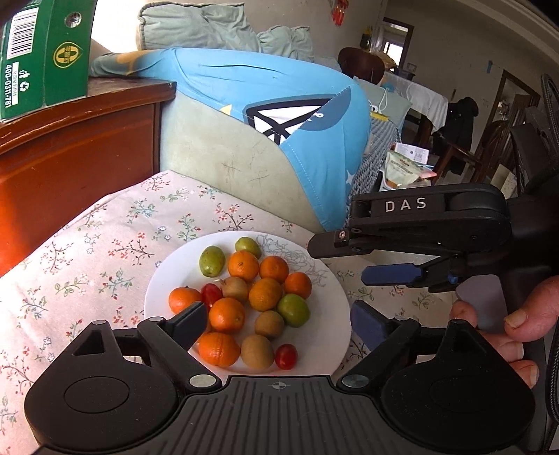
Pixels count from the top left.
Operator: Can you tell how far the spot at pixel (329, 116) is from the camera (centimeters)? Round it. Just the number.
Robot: 28
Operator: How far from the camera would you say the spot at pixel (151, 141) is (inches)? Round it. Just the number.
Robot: 15
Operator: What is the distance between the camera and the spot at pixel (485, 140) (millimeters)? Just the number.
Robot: 1512
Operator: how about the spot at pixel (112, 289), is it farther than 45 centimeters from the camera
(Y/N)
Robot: N.
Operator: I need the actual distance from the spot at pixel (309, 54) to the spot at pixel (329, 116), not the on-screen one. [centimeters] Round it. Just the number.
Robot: 108
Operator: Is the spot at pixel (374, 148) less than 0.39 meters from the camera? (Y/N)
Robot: N.
